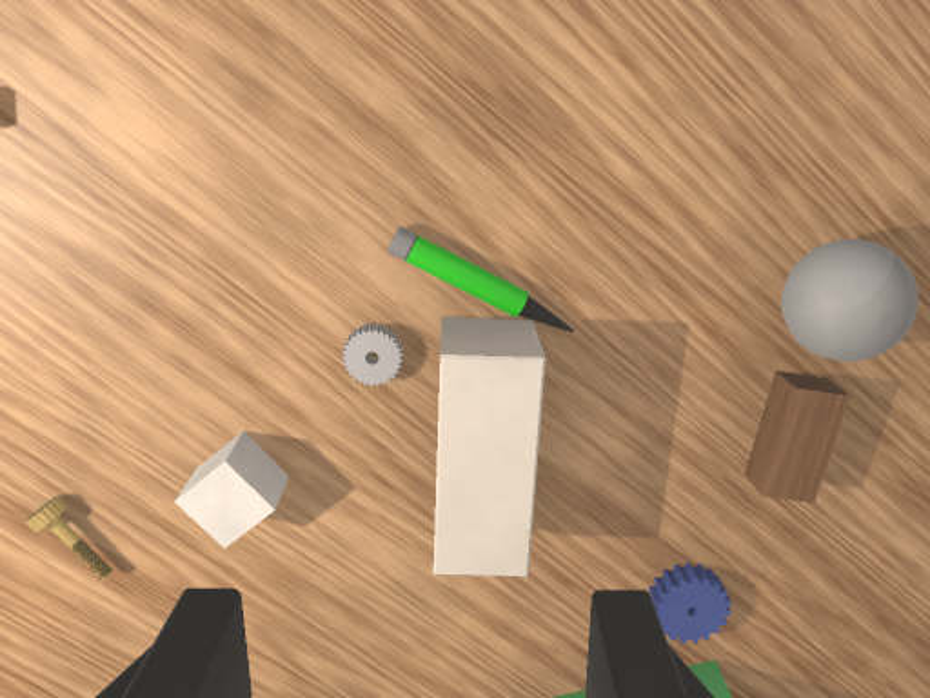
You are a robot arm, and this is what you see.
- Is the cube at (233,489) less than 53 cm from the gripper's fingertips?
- Yes
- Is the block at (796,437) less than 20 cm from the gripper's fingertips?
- No
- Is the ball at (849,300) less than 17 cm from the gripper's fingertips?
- No
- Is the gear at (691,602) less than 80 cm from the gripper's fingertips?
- Yes
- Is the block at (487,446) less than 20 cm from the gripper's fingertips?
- No
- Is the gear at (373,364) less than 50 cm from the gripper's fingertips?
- Yes
